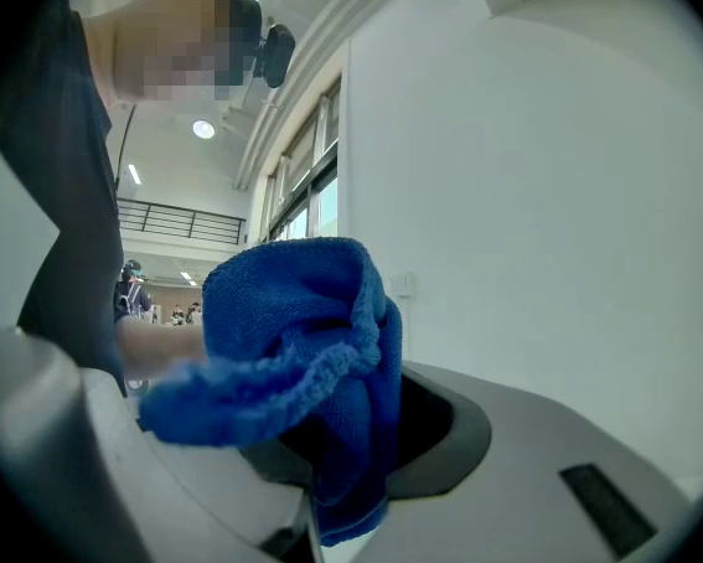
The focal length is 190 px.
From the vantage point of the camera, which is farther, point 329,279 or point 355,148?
point 355,148

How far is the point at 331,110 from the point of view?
2279 mm

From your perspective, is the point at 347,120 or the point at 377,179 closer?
the point at 377,179

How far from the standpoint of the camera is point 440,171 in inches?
21.00

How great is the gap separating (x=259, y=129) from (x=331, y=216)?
354.1 centimetres

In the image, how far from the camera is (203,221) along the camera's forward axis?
4.161 metres

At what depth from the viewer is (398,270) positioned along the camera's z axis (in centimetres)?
66.9

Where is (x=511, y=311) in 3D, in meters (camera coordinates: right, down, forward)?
(0.393, 0.082, 0.369)

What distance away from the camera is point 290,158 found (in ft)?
11.902

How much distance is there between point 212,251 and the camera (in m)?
4.251

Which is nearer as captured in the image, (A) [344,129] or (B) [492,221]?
(B) [492,221]

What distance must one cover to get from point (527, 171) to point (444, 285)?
405mm

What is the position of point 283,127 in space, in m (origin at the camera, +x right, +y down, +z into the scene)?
(-1.412, -3.020, 2.926)

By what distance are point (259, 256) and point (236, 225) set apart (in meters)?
5.731

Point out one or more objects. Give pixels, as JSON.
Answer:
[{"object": "cloth", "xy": [298, 355]}]

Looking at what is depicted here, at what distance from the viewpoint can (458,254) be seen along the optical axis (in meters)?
0.492

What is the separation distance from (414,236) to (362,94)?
3.897 feet

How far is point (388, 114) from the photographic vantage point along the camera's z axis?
73.8 cm
